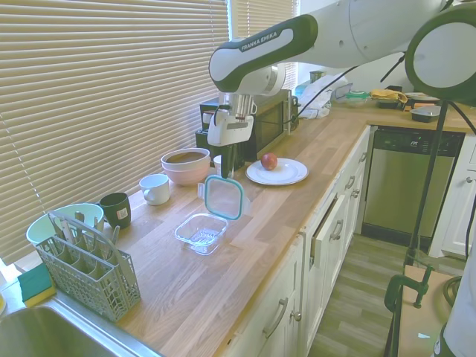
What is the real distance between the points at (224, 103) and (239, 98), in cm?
3.8
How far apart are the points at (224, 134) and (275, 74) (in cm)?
18.0
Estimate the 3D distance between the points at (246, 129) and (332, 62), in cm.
35.8
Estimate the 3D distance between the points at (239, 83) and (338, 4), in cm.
22.4
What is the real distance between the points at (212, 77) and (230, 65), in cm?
5.6
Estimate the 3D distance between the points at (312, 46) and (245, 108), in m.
0.279
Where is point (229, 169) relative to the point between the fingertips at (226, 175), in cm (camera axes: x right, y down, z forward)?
0.9, -1.8, -2.0
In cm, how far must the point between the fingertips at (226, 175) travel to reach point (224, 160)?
4.9
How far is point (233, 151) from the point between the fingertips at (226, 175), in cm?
7.3
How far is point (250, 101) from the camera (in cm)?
74.4
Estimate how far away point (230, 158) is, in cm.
79.5
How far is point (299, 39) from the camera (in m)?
0.480
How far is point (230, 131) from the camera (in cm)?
74.2
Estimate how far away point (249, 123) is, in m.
0.840
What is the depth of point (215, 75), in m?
0.608
